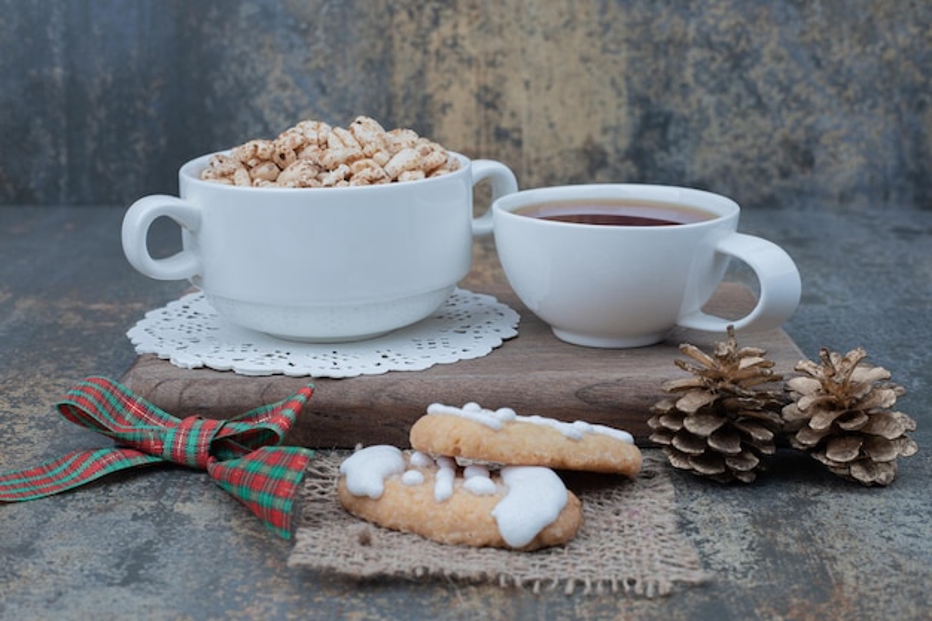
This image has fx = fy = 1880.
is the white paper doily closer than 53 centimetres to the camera no
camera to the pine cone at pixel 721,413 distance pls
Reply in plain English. About 68.9 centimetres from the camera.
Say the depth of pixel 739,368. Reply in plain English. Close to 68.6 centimetres.
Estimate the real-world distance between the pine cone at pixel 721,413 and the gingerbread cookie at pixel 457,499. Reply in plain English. They're about 11.3 centimetres apart.
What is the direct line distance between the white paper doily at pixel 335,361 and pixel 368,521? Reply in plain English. About 10.9 centimetres.
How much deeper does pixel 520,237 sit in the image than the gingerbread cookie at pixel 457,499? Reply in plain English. Approximately 11.4 centimetres.
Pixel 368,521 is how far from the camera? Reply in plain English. Roughly 64.7 centimetres from the viewpoint.
